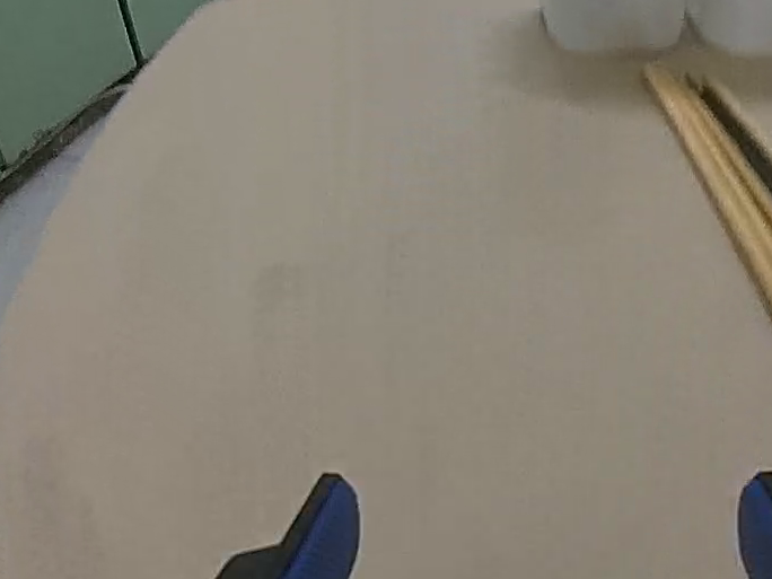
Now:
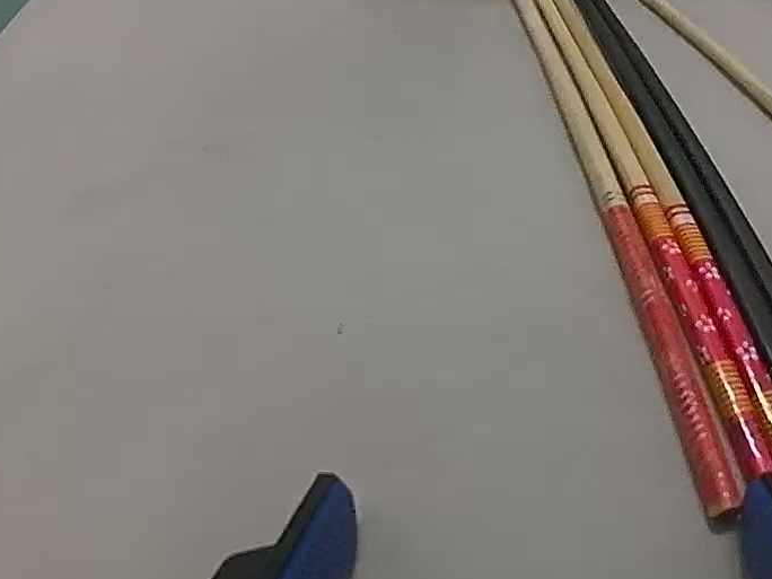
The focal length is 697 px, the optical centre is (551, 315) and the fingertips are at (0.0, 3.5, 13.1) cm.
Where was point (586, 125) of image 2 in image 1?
[755, 244]
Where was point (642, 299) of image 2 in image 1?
out of view
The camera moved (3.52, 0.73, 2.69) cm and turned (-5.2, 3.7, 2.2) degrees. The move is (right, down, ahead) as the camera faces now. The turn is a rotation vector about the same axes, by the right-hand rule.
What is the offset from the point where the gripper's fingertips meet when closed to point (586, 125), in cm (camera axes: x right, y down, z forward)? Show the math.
Same point in image 1: (755, 244)
Lens distortion: small
Corrected for the turn = (755, 244) rotated by (5.2, -3.7, -2.2) degrees = (705, 174)
Parallax in x = 705 - 586 = 119 px
Pixels from centre = 705 - 551 = 154 px
Depth = (focal length · move right - pixels from centre · move ahead) / parallax = (697 · 3.52 - 154 · 2.69) / 119 = (2453.44 - 414.26) / 119 = 2039.18 / 119 = 17.1 cm
Right of the camera = (x - centre x) · depth / focal length = (586 - 551) · 17.1 / 697 = 0.9 cm
Down from the camera = (y - centre y) · depth / focal length = (125 - 315) · 17.1 / 697 = -4.7 cm
From the fingertips = (right, down, depth) - fingertips = (0.9, -4.7, 17.1) - (0.0, 3.5, 13.1) = (0.9, -8.2, 4.0) cm
Between the fingers? no
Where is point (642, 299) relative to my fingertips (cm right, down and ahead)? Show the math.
Same point in image 1: out of view, so can't triangulate
Depth by eye ≈ 13.9 cm
Right of the camera = (x - centre x) · depth / focal length = (642 - 551) · 13.9 / 697 = 1.8 cm
Down from the camera = (y - centre y) · depth / focal length = (299 - 315) · 13.9 / 697 = -0.3 cm
From the fingertips = (right, down, depth) - fingertips = (1.8, -0.3, 13.9) - (0.0, 3.5, 13.1) = (1.8, -3.8, 0.8) cm
Between the fingers? no
